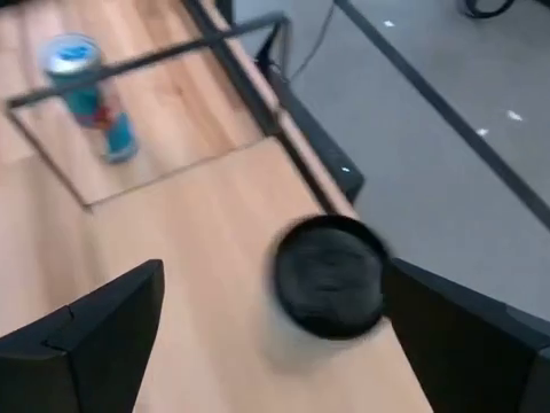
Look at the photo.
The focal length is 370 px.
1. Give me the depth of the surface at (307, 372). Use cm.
About 28.6 centimeters
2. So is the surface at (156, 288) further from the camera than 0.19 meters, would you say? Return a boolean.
False
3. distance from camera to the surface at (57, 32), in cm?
About 52.1 centimeters
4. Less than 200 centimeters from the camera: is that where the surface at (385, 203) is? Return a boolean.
True
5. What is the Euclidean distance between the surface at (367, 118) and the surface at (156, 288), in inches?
About 62.7 inches
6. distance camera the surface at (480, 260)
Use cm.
About 130.8 centimeters
